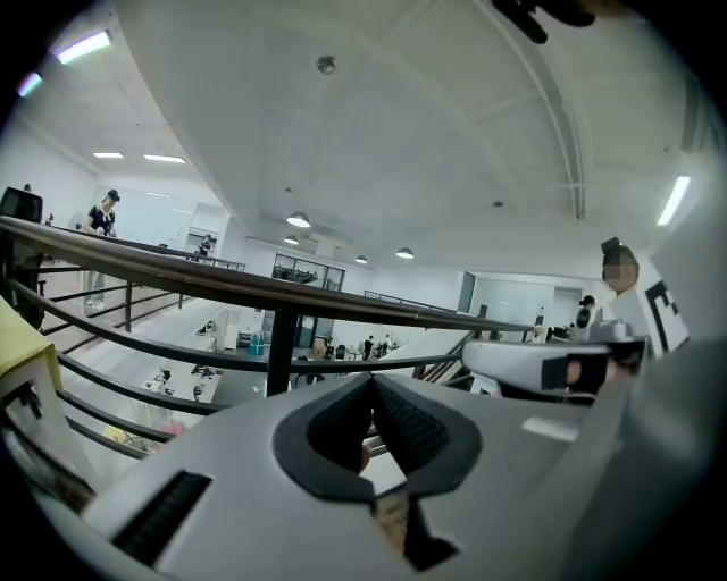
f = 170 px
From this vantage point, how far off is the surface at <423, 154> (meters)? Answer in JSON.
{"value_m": 2.313}
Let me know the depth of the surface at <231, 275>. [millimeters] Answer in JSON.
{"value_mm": 333}
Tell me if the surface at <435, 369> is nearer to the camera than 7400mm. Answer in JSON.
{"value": true}
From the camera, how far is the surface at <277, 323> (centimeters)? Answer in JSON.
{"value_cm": 40.1}
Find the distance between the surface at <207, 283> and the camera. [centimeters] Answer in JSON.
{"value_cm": 30.3}
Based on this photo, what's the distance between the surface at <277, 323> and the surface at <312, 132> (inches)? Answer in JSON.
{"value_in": 131.9}
